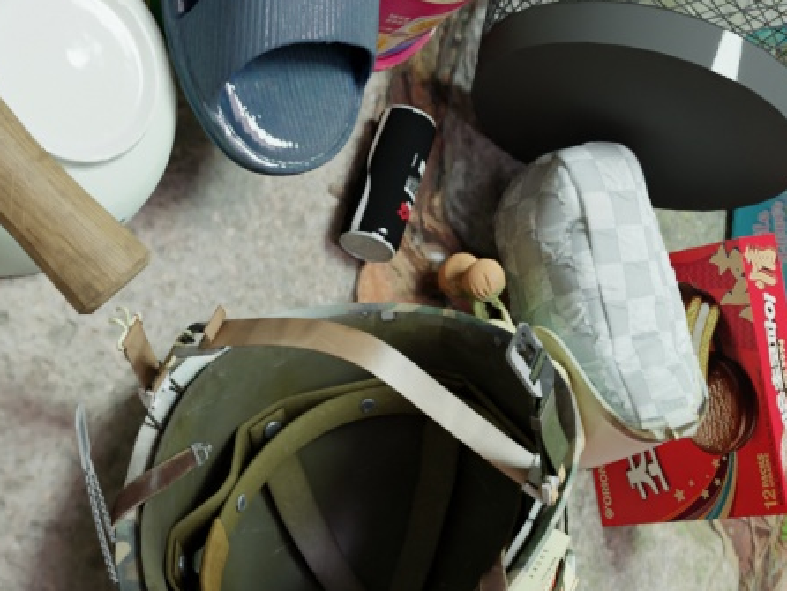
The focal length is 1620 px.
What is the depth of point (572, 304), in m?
0.824
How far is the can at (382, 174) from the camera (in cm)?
84.9
